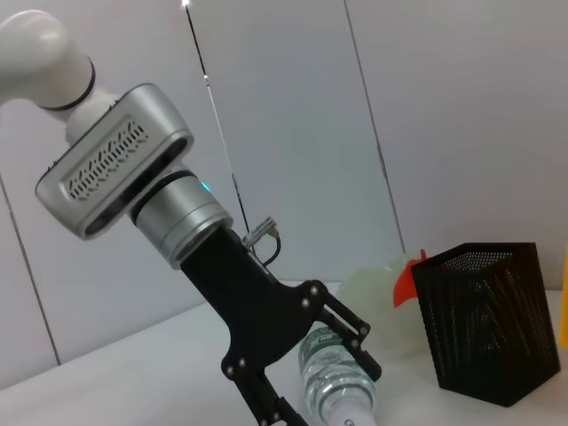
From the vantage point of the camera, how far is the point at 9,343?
850mm

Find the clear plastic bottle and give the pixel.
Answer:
(342, 387)

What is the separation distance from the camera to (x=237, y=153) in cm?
105.5

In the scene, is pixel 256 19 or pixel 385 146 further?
pixel 256 19

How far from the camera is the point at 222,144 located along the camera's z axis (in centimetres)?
107.5

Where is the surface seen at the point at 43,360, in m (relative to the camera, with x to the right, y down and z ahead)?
(-0.398, 0.236, 0.875)

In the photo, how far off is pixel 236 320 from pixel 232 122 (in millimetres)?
718

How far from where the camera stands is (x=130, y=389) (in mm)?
672

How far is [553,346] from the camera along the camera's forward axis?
43.8 centimetres

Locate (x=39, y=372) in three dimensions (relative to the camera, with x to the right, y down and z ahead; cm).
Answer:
(-40.1, 25.3, 86.9)

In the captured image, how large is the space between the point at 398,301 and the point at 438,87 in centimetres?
26.7

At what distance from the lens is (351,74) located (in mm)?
769

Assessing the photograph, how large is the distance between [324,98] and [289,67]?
0.090 meters

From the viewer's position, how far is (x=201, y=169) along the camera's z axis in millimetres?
1048

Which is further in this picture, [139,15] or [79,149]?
[139,15]

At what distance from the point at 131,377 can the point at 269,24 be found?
22.65 inches

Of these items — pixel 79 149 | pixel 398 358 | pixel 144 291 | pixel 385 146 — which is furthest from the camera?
pixel 144 291

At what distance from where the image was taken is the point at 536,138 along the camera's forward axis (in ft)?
1.935
